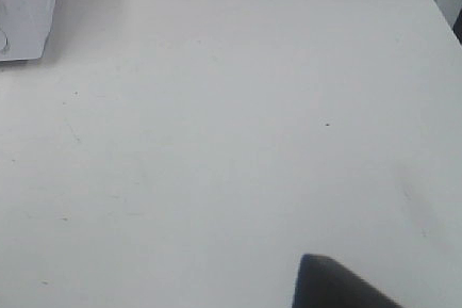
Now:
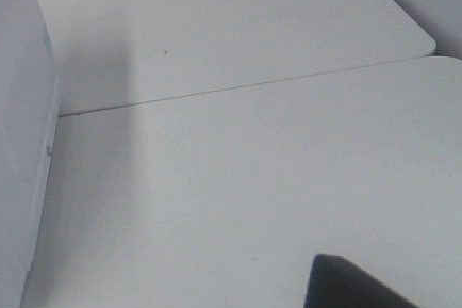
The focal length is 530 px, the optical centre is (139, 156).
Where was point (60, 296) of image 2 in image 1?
[67, 58]
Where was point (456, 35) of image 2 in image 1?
out of view
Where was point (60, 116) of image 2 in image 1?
out of view
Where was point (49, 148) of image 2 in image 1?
out of view
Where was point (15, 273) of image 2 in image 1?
[39, 33]
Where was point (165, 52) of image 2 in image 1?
out of view
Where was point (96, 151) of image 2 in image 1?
out of view
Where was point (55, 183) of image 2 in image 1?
out of view
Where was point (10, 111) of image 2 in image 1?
out of view
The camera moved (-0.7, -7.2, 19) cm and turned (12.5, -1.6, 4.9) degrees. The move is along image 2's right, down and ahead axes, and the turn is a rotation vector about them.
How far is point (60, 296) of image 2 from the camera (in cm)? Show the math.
Same point in image 1: (67, 58)
Lens distortion: small
With the camera's turn undone = (67, 58) rotated by (-12.5, 1.6, -4.9) degrees = (80, 180)
Disparity in y = 180 − 296 = -116 px
Pixels from centre = 180 − 156 = 24 px
Depth = (focal length × move down − pixels from centre × move ahead) ÷ disparity = (530 × (-7.2) − 24 × 19) ÷ (-116) = (-3816 − 456) ÷ (-116) = -4272 ÷ (-116) = 36.8 cm
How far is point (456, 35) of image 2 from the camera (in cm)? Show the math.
Same point in image 1: out of view, so can't triangulate
Depth ≈ 52.6 cm
